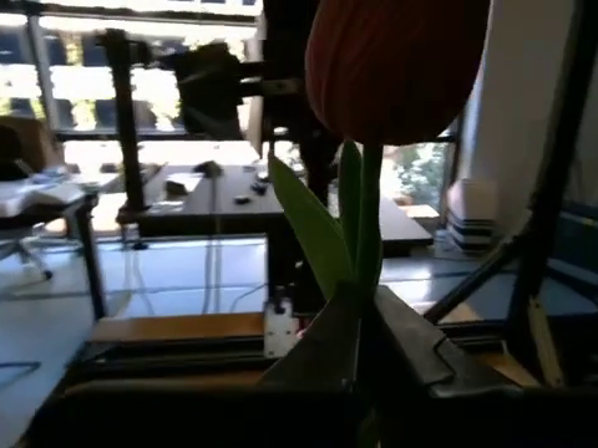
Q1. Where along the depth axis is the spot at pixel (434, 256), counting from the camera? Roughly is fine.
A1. Maybe 3.3 m.

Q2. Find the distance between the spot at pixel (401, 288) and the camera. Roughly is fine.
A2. That's 2.8 m.

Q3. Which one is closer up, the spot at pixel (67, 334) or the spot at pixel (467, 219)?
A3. Closer: the spot at pixel (67, 334)

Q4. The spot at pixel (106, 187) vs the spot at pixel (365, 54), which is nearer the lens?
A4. It looks like the spot at pixel (365, 54) is nearer.

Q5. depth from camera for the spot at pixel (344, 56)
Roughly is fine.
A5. The camera is 0.1 m from the spot at pixel (344, 56).

